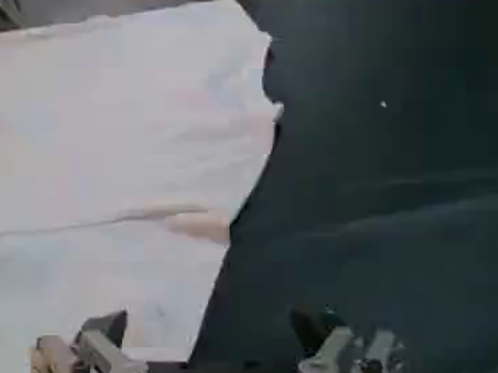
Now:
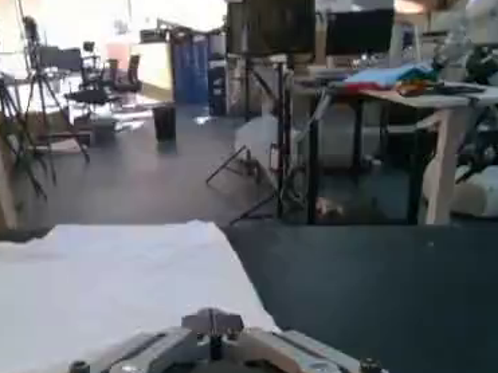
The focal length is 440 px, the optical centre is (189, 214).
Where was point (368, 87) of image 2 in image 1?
out of view
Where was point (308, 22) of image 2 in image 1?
out of view
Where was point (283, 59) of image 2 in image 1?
out of view
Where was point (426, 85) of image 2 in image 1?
out of view
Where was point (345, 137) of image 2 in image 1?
out of view
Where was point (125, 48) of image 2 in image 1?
out of view
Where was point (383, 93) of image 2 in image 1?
out of view
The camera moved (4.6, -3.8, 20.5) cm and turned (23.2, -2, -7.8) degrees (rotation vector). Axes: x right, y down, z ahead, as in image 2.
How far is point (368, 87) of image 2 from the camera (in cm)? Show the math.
In image 1: out of view, so can't triangulate
Depth by eye ≈ 161.1 cm
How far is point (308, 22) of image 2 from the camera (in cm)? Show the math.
In image 1: out of view, so can't triangulate
Depth by eye ≈ 214.1 cm
